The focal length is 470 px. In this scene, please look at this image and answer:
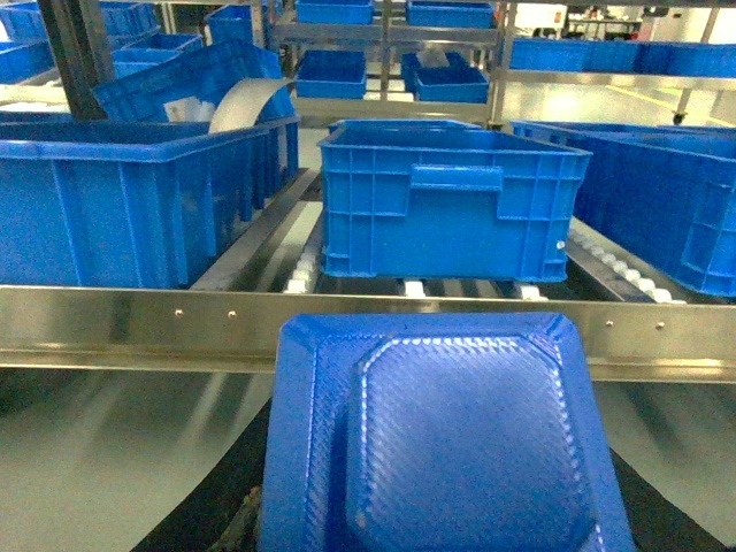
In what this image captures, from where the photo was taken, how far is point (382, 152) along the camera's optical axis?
0.510 meters

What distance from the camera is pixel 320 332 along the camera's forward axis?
6.8cm

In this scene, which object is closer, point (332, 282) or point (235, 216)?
point (332, 282)

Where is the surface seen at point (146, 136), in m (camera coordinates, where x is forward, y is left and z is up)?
(0.852, 0.425, 0.279)

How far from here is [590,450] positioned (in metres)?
0.062

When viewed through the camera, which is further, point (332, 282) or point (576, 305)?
point (332, 282)

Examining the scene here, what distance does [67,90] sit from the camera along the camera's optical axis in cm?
100.0

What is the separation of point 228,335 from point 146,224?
140 mm

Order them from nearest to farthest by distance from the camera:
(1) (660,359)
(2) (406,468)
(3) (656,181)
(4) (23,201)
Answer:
1. (2) (406,468)
2. (4) (23,201)
3. (1) (660,359)
4. (3) (656,181)

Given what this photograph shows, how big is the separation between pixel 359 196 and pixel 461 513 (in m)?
0.493

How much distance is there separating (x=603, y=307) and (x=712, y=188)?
20.9 centimetres

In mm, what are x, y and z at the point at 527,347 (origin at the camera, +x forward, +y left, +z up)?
(66, -21, -9)

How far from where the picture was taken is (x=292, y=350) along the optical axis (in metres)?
0.068

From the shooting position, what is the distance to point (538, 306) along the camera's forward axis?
0.503 metres

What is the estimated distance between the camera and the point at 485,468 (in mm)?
61

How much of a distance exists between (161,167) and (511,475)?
0.476 m

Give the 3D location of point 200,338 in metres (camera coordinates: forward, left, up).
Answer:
(0.504, 0.192, -0.055)

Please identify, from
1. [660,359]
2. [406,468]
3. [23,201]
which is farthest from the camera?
[660,359]

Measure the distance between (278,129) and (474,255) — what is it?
66.1cm

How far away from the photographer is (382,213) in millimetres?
539

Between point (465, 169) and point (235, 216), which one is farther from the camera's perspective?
point (235, 216)

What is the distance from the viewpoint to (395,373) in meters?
0.064

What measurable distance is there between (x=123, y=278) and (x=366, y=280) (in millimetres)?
286
